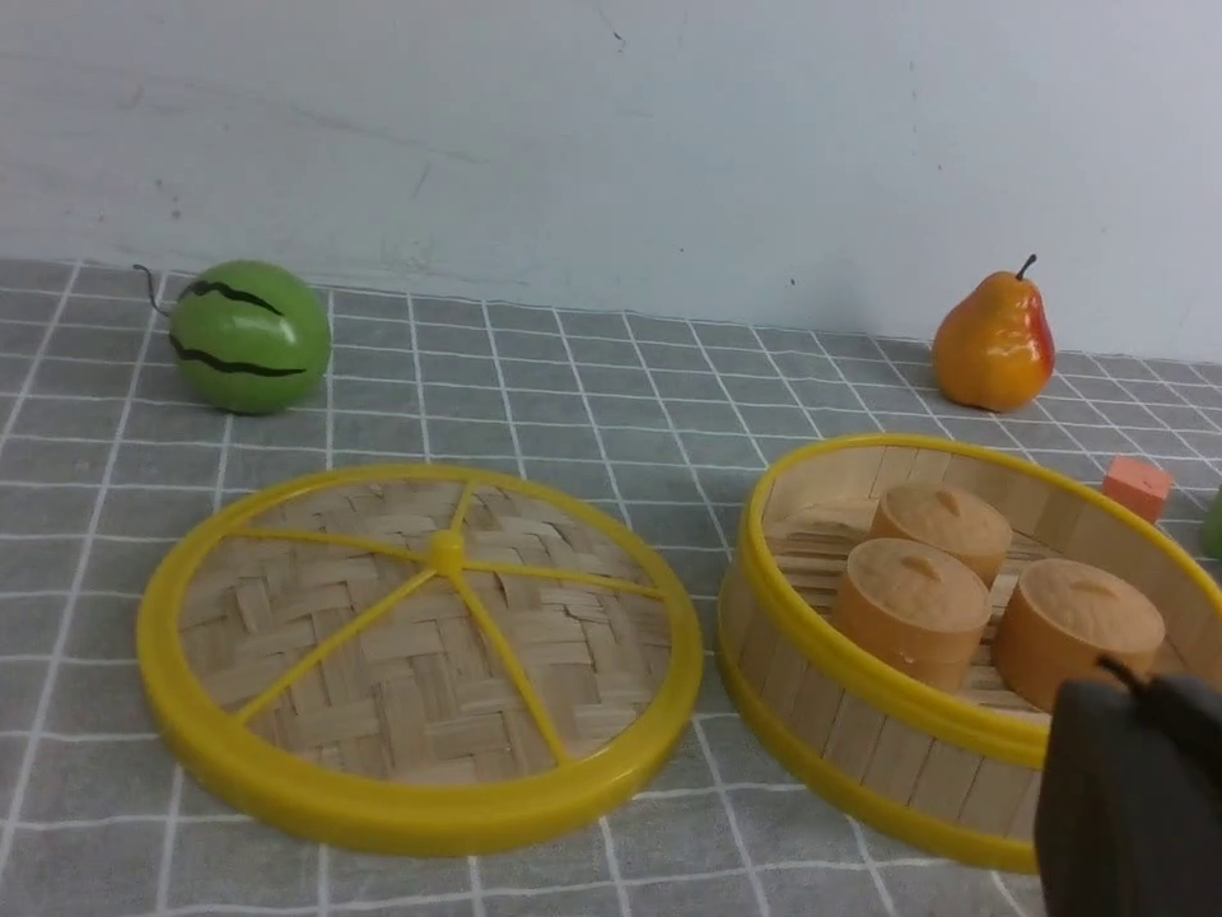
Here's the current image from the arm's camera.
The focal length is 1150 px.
Q: The lid — how wide is it in reality?
A: 21.2 centimetres
Q: Depth of the lid from the viewer?
A: 42.4 centimetres
